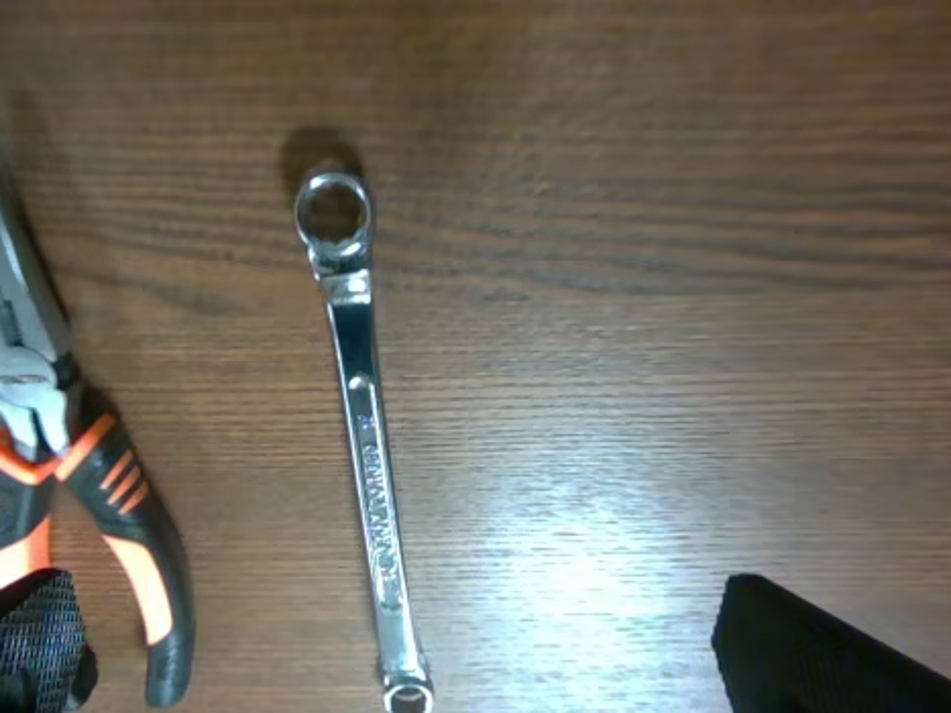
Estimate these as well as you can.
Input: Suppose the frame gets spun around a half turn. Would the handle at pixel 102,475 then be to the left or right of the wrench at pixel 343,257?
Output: Right
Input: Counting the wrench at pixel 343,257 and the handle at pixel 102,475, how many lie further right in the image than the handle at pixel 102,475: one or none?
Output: One
